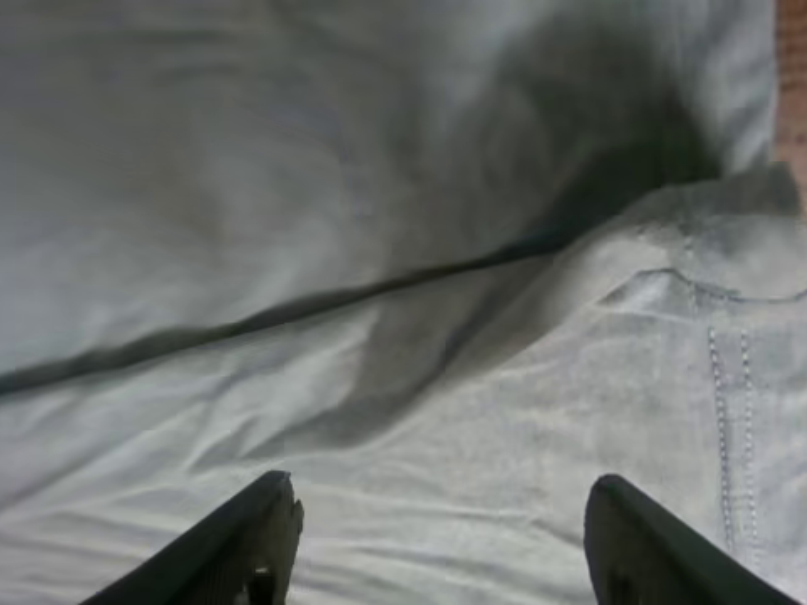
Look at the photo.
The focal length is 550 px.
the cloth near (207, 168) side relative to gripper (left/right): Left.
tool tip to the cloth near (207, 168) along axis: 4.7 centimetres.
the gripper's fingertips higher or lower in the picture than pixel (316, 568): Higher.
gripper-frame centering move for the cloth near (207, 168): 5.1 centimetres to the left, 4.8 centimetres up.
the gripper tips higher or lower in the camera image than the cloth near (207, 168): Lower.
